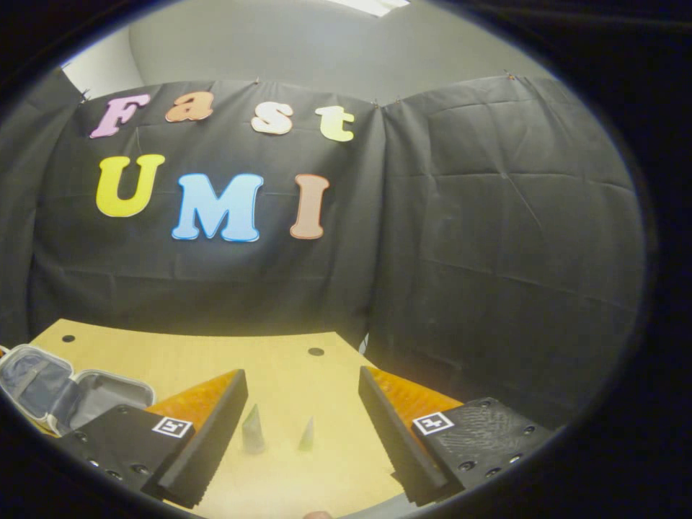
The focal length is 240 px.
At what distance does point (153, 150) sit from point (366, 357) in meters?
1.362

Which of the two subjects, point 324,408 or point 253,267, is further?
point 253,267

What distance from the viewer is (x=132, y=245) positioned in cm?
56.4

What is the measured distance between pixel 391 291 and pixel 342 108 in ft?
3.313

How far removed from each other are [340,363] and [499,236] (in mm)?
645

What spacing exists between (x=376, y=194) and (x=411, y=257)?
0.353 metres

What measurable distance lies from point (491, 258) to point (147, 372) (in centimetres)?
101.5

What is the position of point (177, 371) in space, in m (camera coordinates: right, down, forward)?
(-0.397, 0.318, 0.392)

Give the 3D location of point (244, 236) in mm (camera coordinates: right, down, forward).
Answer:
(-361, -98, 767)

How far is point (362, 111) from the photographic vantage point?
0.984m

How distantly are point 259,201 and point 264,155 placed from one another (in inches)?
8.72

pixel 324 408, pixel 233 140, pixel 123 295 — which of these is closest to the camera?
pixel 324 408

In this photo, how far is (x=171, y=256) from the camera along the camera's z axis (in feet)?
2.110

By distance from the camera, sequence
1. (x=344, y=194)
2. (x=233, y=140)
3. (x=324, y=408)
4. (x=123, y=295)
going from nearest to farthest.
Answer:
1. (x=324, y=408)
2. (x=123, y=295)
3. (x=233, y=140)
4. (x=344, y=194)

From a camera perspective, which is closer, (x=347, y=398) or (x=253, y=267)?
(x=347, y=398)

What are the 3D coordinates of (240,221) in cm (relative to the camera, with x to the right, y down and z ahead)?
(-37.3, -15.8, 75.7)

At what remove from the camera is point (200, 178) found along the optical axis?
67.4 centimetres

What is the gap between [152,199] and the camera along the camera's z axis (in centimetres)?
59.1

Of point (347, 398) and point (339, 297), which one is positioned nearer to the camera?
point (347, 398)

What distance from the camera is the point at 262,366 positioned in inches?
20.69

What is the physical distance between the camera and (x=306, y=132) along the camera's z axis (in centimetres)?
85.4

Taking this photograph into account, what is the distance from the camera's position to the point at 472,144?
65.9 cm

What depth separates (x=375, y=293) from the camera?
0.996 metres
